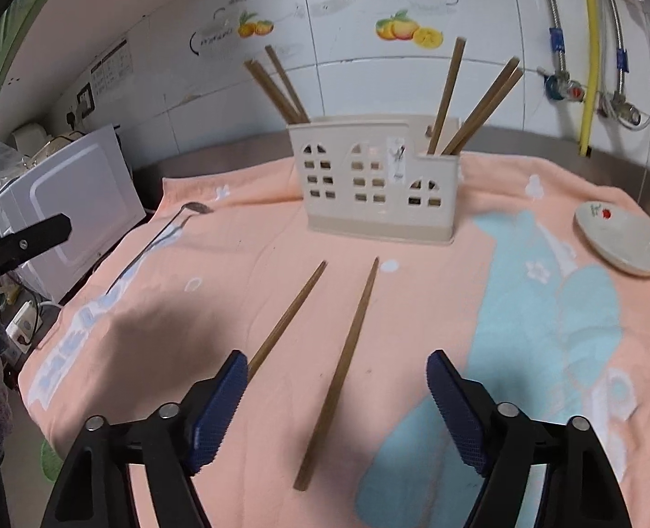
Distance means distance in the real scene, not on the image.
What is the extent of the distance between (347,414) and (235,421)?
0.273 ft

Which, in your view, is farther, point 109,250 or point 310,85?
point 109,250

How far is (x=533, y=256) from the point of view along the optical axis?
270mm

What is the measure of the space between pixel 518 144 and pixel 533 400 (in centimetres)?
37.7

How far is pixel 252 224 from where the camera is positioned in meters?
0.420

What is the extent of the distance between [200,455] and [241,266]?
288mm

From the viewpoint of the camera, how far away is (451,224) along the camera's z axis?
0.300 m

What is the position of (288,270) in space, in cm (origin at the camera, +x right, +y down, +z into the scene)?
(-4.1, 0.8, 31.3)

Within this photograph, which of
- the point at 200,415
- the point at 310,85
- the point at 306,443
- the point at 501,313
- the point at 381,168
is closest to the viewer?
the point at 200,415

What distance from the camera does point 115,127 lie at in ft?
1.441

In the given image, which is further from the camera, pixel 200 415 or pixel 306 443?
pixel 306 443

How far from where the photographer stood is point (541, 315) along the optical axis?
20.4 centimetres

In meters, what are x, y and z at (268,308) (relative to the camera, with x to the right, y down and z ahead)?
(-0.055, 0.043, 0.270)

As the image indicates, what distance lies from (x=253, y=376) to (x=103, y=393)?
17.6cm

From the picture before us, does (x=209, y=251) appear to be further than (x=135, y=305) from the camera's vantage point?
Yes

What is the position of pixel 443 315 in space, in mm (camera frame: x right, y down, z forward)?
(104, 44, 230)

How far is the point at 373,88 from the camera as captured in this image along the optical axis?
37.6cm

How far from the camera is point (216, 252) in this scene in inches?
14.47

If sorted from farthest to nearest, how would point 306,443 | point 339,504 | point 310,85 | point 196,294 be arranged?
point 310,85
point 196,294
point 306,443
point 339,504

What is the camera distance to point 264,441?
163mm

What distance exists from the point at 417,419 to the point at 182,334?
0.231 meters

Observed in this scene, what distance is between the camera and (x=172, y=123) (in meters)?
0.482

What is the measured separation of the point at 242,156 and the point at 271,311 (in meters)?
0.334
